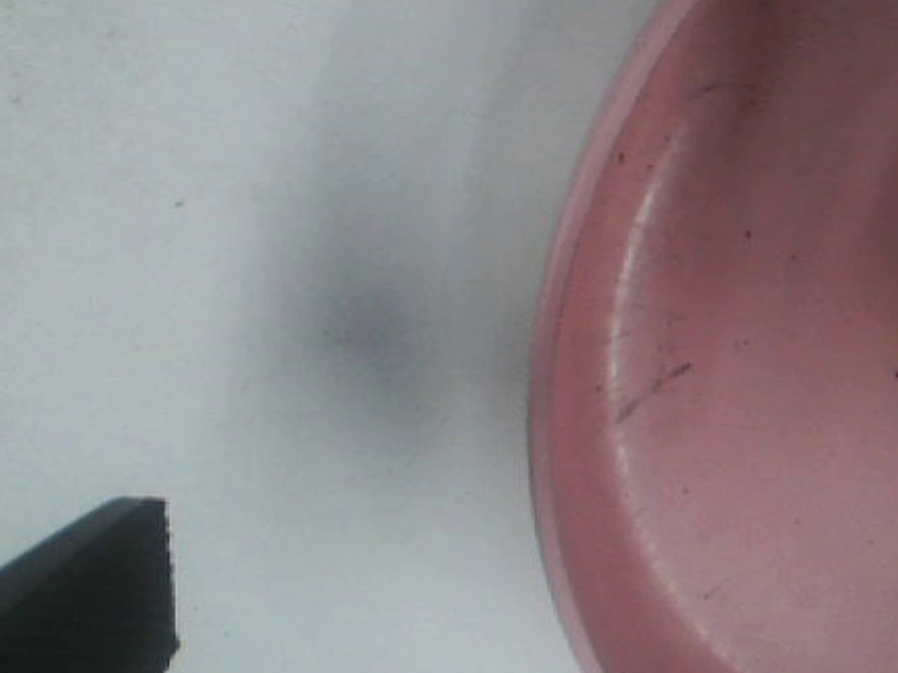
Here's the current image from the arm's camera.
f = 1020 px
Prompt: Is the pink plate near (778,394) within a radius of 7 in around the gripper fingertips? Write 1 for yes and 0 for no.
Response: 1

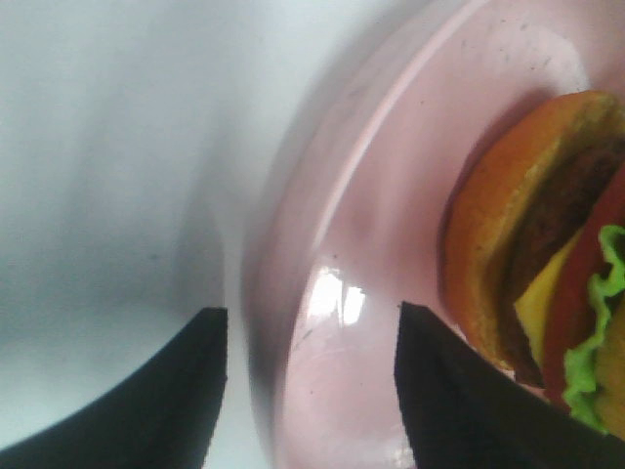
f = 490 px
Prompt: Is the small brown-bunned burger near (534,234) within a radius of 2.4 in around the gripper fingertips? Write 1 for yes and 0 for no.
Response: 0

